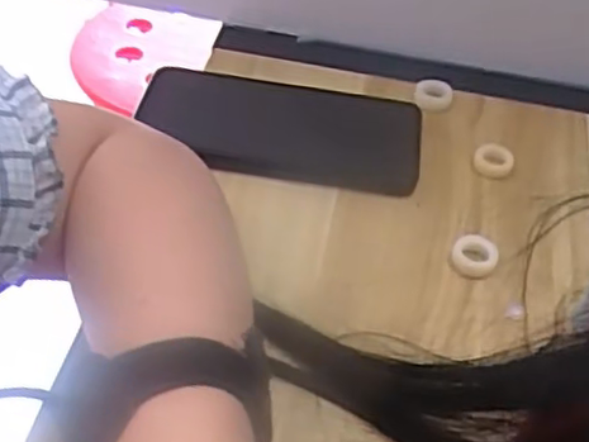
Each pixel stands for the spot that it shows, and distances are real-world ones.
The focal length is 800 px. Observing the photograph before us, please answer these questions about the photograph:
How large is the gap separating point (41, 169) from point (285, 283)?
0.134 meters

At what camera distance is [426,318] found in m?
0.385

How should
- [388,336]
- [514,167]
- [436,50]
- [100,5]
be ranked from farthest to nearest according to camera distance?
[100,5] → [436,50] → [514,167] → [388,336]

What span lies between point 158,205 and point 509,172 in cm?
21.5

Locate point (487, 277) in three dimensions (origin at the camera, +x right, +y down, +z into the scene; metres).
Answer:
(0.098, 0.029, 0.402)

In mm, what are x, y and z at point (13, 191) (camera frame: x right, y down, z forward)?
(-103, -11, 299)

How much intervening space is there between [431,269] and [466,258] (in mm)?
19

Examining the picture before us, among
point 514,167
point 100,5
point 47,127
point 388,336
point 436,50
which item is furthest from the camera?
point 100,5

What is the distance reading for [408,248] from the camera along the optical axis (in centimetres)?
41.2

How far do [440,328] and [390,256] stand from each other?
50 millimetres

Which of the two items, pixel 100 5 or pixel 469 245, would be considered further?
pixel 100 5

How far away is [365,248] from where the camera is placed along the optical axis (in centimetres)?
41.3

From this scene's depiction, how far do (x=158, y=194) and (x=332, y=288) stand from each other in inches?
4.07

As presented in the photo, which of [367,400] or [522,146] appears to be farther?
[522,146]

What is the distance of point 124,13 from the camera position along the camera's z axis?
3.550 ft

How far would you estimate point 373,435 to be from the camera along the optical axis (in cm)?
33.3

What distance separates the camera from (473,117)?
49.6cm

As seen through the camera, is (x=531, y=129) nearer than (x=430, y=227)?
No

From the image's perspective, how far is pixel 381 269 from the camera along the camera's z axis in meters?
0.403

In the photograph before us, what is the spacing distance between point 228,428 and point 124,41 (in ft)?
3.114

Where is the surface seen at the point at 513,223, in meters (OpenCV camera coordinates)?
(0.119, 0.001, 0.429)

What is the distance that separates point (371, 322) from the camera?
1.236ft

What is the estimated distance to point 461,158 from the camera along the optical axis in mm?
460
